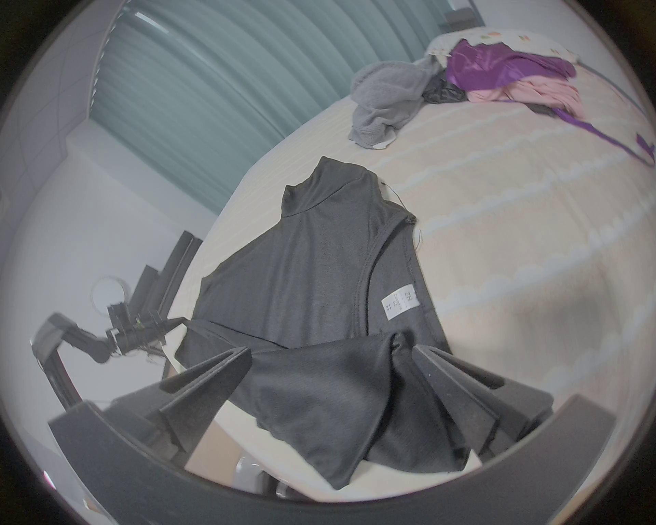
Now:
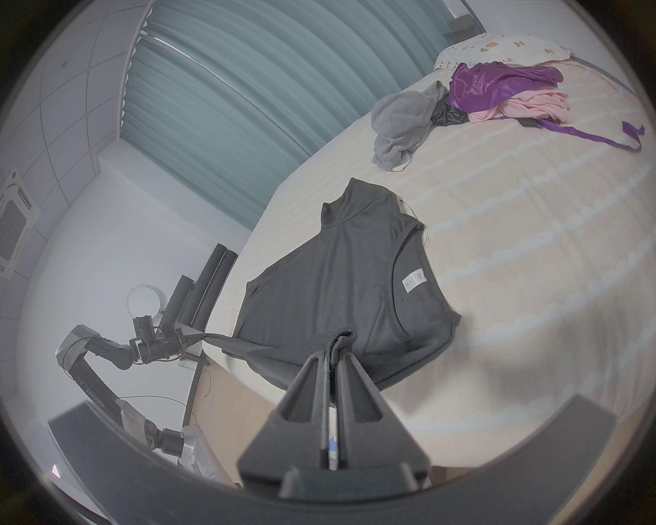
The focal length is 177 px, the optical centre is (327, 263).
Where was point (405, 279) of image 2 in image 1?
[387, 298]
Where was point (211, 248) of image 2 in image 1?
[177, 236]
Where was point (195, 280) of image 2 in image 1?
[160, 270]
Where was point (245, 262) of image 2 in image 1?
[204, 254]
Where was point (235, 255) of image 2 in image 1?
[200, 244]
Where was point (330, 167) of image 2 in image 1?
[302, 147]
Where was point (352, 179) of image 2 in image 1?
[323, 158]
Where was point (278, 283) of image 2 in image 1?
[230, 283]
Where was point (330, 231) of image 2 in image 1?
[291, 221]
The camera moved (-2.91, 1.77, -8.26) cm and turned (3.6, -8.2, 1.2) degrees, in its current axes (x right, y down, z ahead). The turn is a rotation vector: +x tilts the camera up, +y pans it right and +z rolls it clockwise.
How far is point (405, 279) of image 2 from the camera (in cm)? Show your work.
Same point in image 1: (387, 298)
Lens distortion: small
Without the rotation = (387, 298) rotated by (-3.6, 8.2, -1.2) degrees = (419, 311)
Disparity in y = 311 - 279 = 32 px
Pixels from centre = 311 - 263 = 48 px
Depth = (focal length * move down - pixels from centre * move ahead) / disparity = (177 * 1.77 - 48 * (-8.26)) / 32 = (313.29 - (-396.48)) / 32 = 709.77 / 32 = 22.2 cm
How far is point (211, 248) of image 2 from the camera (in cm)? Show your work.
Same point in image 1: (177, 236)
Lens distortion: too large to triangulate
Estimated depth ≈ 225.7 cm
